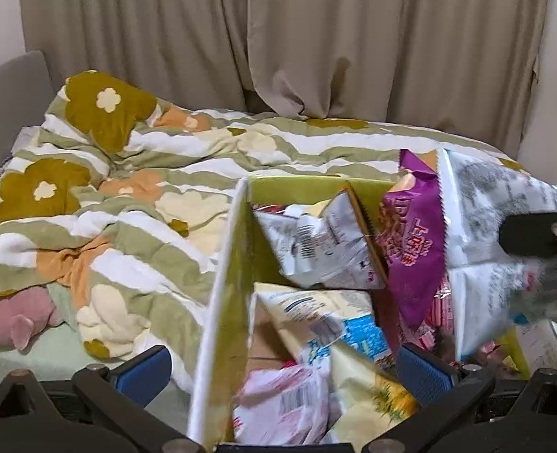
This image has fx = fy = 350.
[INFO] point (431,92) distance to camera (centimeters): 118.5
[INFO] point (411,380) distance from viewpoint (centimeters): 11.2
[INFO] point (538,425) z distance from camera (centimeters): 5.0
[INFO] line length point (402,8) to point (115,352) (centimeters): 128.6
